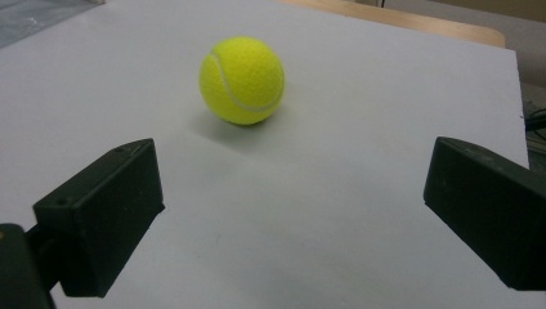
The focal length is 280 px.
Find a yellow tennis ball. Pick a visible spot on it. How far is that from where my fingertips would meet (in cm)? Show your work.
Where the fingertips would meet: pixel (294, 170), depth: about 11.2 cm
Yellow tennis ball: pixel (242, 79), depth: about 19.2 cm
Forward = object depth - fingertip depth = 19.2 - 11.2 = 8.0 cm
Right of the fingertips: about -2.9 cm
Down from the fingertips: about -5.8 cm
Total distance = sqrt(forward^2 + right^2 + down^2) = sqrt(8.0^2 + (-2.9)^2 + (-5.8)^2) = 10.3 cm
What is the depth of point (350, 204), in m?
0.186
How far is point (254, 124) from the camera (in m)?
0.238
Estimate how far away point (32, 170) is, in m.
0.208
